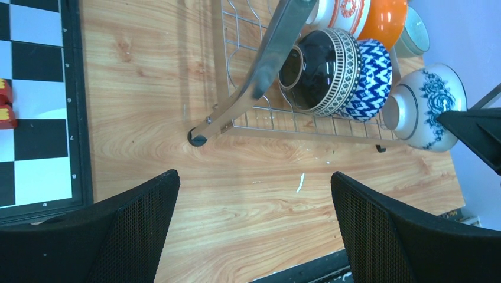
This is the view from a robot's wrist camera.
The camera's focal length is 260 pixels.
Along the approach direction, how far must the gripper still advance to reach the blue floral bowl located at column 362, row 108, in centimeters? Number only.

17.0

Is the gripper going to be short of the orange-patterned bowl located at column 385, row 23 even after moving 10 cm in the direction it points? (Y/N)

Y.

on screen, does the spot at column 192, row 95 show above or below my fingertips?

Above.

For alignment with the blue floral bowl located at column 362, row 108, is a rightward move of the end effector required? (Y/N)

Y.

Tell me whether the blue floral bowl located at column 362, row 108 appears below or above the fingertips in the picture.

Above.

